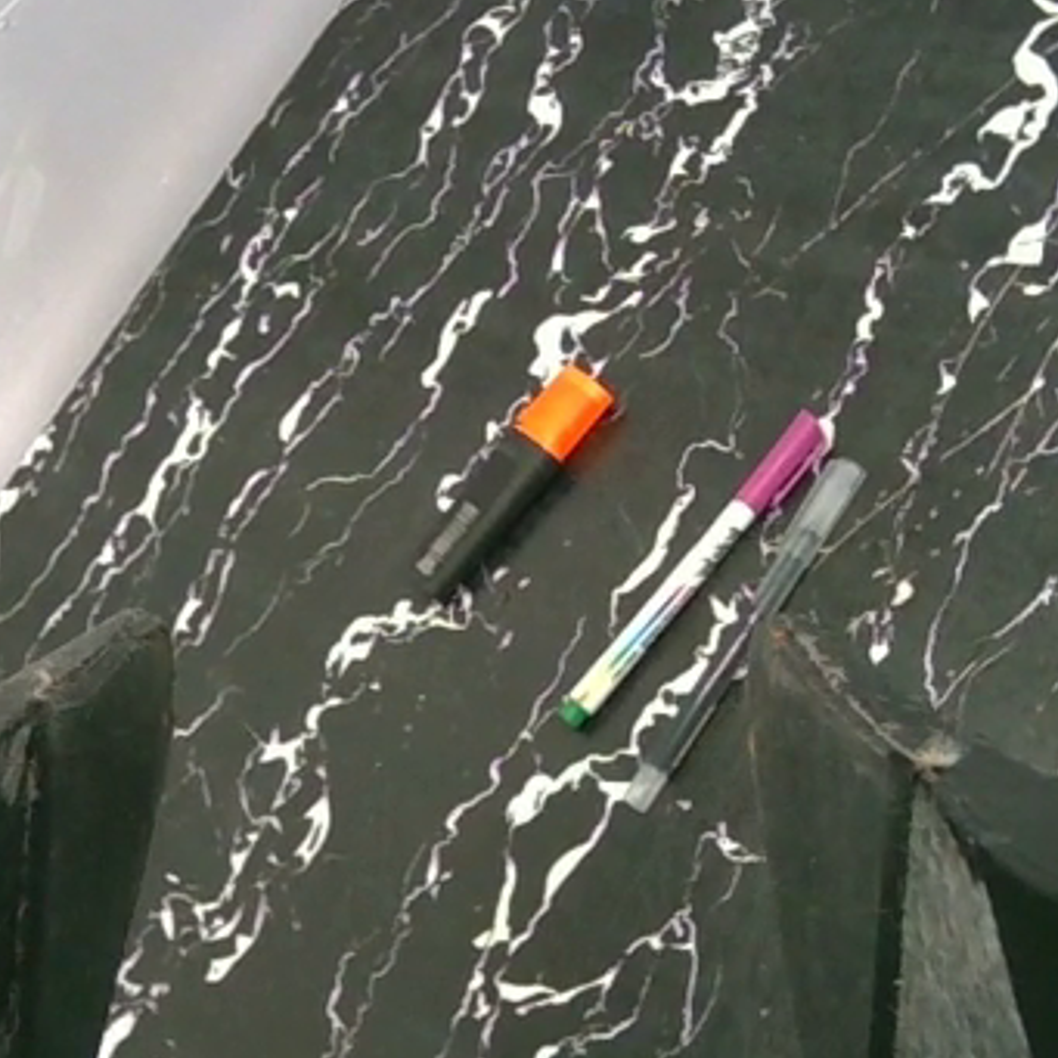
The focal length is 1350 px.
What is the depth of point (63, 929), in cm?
11.7
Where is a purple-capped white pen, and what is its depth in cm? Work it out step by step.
Location: (798, 448)
Endpoints: (573, 723), (819, 424)
Size in the image = √((819 - 573)² + (723 - 424)²) = 387 px
Physical size ≈ 13.9 cm
Depth = focal length × physical size / size in the image = 1350 × 13.9 / 387 = 48.5 cm
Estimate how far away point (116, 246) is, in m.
0.711
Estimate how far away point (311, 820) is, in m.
0.508
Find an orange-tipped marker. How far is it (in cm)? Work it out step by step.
Location: (572, 407)
Endpoints: (425, 590), (592, 377)
Size in the image = √((592 - 425)² + (590 - 377)²) = 271 px
Physical size ≈ 10.6 cm
Depth = focal length × physical size / size in the image = 1350 × 10.6 / 271 = 52.8 cm
